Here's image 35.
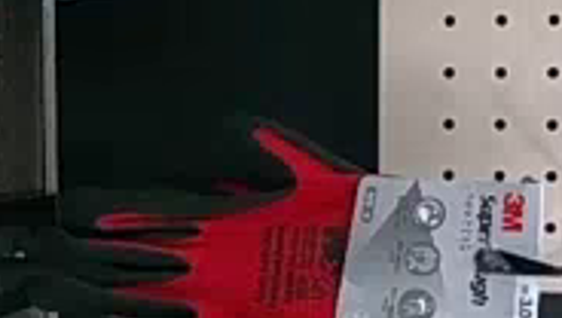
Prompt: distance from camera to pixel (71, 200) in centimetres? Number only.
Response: 33.0

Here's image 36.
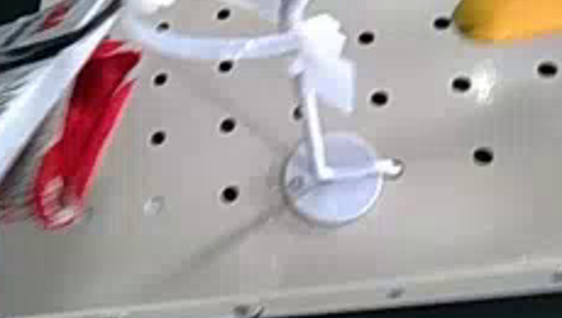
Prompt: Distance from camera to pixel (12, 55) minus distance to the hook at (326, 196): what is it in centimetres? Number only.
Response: -6.2

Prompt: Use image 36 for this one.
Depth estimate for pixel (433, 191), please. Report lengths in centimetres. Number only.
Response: 17.9

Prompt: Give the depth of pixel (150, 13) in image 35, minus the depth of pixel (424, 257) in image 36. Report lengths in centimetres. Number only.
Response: 31.4

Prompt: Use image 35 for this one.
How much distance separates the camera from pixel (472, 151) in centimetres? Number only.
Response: 36.2

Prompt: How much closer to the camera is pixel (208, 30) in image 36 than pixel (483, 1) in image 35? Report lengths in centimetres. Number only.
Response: 12.6

